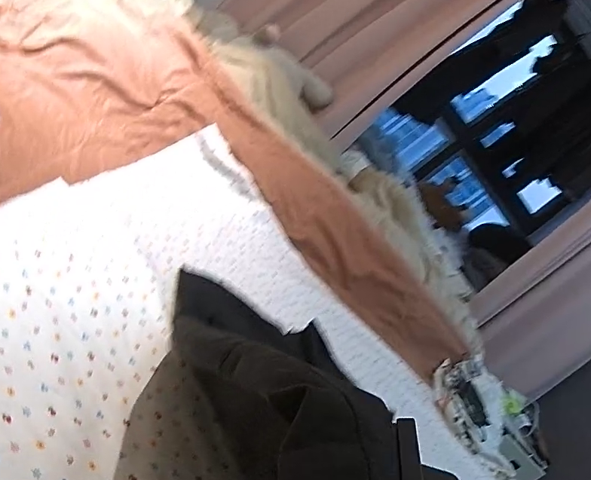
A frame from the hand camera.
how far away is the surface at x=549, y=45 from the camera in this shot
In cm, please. 205.3 centimetres
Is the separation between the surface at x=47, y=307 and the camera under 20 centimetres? no
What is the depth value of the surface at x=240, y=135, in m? 0.981 metres
